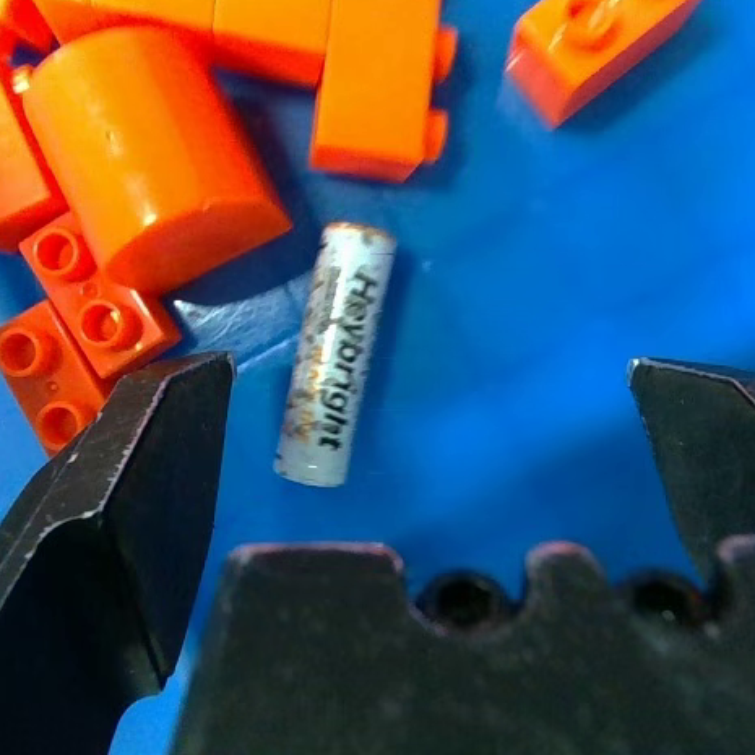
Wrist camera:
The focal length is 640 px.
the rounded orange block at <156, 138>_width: 29 millimeters
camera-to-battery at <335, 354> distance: 108 millimeters
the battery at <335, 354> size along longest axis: 44 millimeters
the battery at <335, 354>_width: 13 millimeters
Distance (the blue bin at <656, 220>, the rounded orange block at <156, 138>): 89 millimeters
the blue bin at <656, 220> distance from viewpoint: 121 millimeters
